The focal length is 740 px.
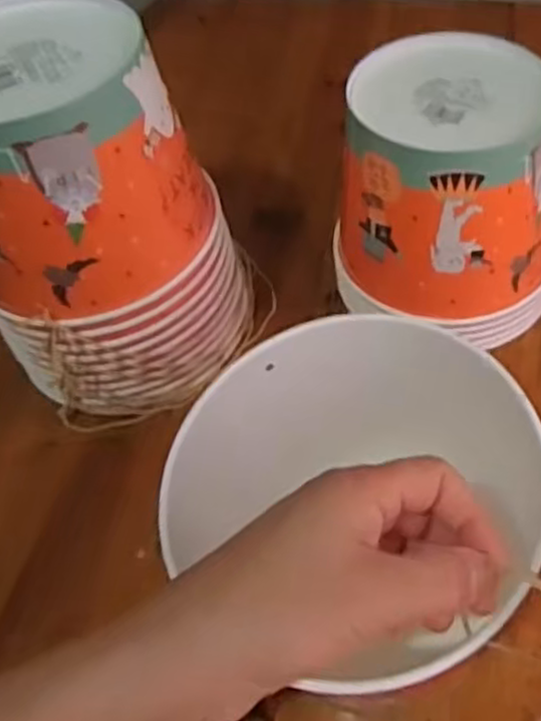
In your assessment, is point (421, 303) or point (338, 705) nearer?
point (338, 705)

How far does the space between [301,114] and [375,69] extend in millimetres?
259

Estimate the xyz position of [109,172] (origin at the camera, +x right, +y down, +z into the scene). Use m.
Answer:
(-0.084, -0.101, 0.392)

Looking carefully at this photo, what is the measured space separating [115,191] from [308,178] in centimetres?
28.5

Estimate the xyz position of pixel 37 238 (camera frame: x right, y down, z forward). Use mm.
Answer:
(-123, -68, 405)

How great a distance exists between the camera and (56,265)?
42.1cm

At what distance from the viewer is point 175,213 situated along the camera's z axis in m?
0.440

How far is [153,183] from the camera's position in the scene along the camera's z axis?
0.417 metres

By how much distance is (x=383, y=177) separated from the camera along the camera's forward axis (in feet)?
1.409

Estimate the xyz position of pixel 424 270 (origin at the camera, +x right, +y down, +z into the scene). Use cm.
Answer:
(9.9, -5.9, 46.5)

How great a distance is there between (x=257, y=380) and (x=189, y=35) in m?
0.569

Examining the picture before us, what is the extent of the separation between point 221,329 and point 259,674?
293mm

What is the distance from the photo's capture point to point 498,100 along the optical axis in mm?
433

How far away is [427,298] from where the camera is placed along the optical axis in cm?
47.7

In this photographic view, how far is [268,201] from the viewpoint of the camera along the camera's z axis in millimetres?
637

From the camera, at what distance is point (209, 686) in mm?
258

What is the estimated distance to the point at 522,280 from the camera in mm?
480

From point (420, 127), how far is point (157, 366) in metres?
0.228

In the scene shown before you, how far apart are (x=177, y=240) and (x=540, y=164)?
0.224 meters
